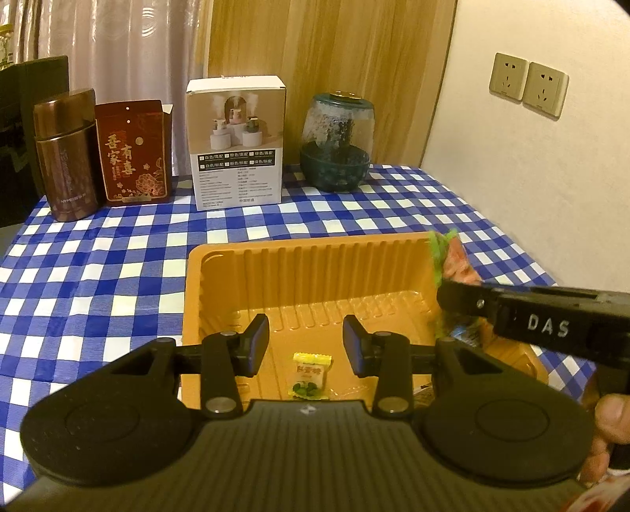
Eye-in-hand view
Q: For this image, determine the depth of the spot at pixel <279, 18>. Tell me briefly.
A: It's 38.5 cm away.
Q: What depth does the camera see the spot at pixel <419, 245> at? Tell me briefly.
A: It's roughly 30.7 cm from the lens.
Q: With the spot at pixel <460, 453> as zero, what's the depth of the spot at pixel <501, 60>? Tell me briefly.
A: The gap is 34.5 cm.
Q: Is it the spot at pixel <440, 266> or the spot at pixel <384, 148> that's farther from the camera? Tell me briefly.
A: Looks like the spot at pixel <384, 148>.
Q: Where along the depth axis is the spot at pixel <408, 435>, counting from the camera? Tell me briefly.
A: About 4.9 cm from the camera.
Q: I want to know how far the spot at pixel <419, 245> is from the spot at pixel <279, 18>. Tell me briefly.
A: Roughly 43.0 cm in a straight line.
